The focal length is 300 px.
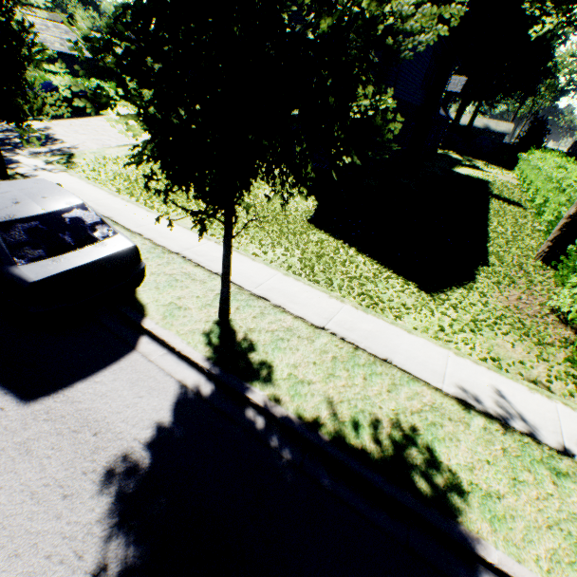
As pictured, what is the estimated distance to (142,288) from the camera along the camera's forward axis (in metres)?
5.99

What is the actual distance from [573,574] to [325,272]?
6.19m

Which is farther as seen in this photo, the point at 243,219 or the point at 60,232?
the point at 243,219

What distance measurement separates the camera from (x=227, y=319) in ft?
18.5

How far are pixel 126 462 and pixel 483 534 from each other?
403cm

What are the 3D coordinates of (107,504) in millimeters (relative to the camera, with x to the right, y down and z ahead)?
(-1835, 2189, 3103)

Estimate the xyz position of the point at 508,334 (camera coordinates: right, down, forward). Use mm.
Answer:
(4986, 1047, 6896)

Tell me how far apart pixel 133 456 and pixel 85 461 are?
48cm

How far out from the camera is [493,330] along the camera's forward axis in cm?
697

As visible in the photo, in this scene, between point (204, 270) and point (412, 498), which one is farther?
point (204, 270)

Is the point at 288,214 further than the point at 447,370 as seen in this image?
Yes

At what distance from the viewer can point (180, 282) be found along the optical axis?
6.36 meters

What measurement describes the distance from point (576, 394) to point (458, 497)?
3956 millimetres

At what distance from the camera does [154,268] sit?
21.8 feet

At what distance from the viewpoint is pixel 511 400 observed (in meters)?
5.13

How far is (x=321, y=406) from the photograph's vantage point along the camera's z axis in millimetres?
4382

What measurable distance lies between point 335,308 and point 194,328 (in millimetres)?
2933

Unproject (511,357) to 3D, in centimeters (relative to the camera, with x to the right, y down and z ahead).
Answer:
(463, 143, 630)

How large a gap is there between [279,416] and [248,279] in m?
3.48

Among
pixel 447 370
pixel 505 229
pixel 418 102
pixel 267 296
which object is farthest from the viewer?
pixel 418 102

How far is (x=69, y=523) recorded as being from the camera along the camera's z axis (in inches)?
115

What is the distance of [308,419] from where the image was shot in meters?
4.17

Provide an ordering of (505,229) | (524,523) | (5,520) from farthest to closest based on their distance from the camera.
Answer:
(505,229) → (524,523) → (5,520)
